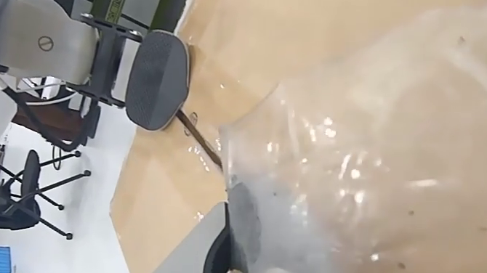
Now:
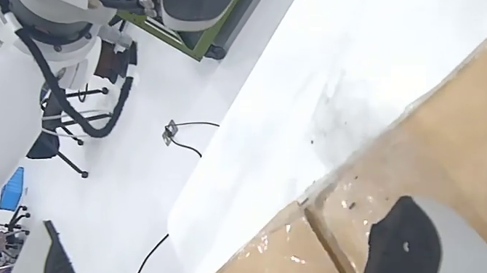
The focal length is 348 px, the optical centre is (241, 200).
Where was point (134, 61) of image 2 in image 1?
[99, 120]
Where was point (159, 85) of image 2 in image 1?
[124, 140]
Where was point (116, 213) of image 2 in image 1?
[104, 268]
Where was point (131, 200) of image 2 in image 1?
[116, 252]
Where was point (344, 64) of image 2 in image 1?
hidden
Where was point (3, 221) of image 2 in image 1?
out of view
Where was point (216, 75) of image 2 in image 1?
hidden
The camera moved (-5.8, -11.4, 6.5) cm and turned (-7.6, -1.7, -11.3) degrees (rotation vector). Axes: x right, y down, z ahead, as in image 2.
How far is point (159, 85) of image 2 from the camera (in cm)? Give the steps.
In image 1: (124, 140)
Lens distortion: small
With the camera's turn undone = (124, 140) rotated by (7.6, 1.7, 11.3) degrees = (150, 70)
Shift in y = 70 - 85 = -15 px
Pixels from centre = 70 - 200 = -130 px
Depth = (focal length · move down - pixels from centre · move ahead) / shift = (348 · (-11.4) - (-130) · 6.5) / (-15) = (-3967.2 - (-845)) / (-15) = -3122.2 / (-15) = 208.1 cm
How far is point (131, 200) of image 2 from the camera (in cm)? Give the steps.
In image 1: (116, 252)
Lens distortion: small
With the camera's turn undone = (116, 252) rotated by (7.6, 1.7, 11.3) degrees = (125, 181)
Shift in y = 181 - 200 = -19 px
Pixels from centre = 181 - 200 = -19 px
Depth = (focal length · move down - pixels from centre · move ahead) / shift = (348 · (-11.4) - (-19) · 6.5) / (-19) = (-3967.2 - (-123.5)) / (-19) = -3843.7 / (-19) = 202.3 cm
